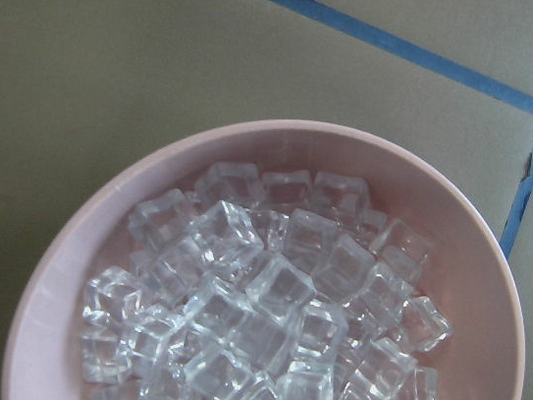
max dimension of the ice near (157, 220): 1 inch
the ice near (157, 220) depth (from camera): 8 inches
